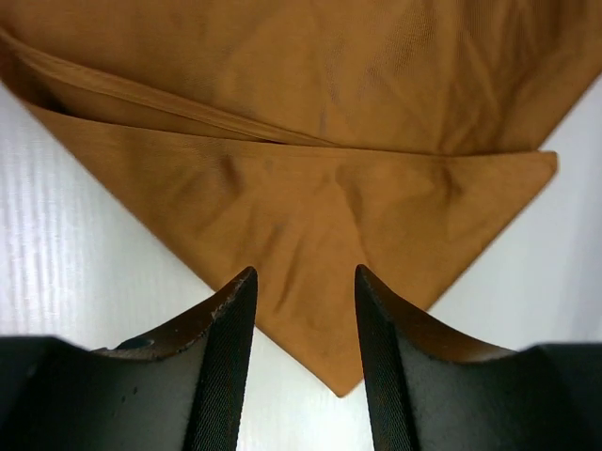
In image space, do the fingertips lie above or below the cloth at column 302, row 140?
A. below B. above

A

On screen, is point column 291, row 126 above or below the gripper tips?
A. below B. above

B

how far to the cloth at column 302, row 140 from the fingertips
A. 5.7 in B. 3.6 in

B

